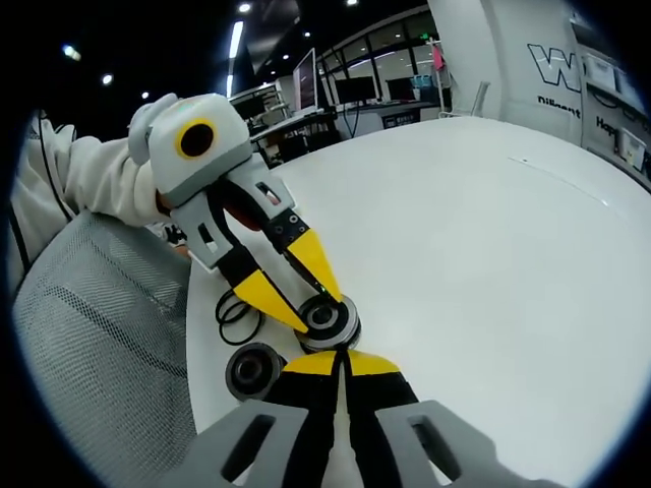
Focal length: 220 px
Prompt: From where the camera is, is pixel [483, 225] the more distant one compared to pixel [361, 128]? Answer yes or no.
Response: No

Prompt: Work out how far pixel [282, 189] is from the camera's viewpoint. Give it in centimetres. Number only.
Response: 14.6

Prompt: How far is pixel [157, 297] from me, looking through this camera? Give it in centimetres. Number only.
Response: 19.4

